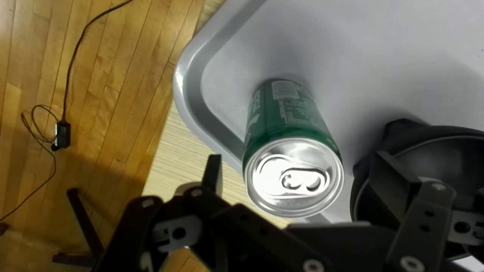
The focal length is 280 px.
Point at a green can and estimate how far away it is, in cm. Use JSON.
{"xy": [291, 109], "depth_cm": 16.5}
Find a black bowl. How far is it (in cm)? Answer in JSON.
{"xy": [450, 150], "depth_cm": 22.3}
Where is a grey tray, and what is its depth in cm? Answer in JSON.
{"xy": [378, 45], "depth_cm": 21.3}
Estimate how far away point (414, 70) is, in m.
0.219
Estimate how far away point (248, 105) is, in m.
0.243
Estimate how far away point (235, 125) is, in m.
0.254
